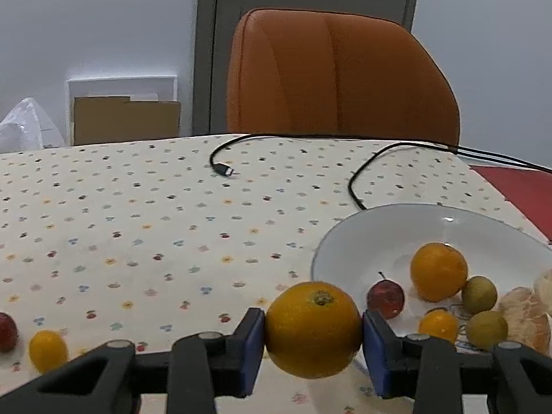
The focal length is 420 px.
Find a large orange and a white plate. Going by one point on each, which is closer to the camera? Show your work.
Large orange: at (312, 326), depth ~ 13.4 cm
White plate: at (377, 240), depth ~ 30.5 cm
Comparison: 13.4 < 30.5
Answer: large orange
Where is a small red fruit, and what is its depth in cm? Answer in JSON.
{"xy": [0, 331], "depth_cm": 18.9}
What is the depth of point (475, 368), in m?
0.094
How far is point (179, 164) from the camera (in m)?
0.430
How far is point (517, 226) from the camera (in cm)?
40.0
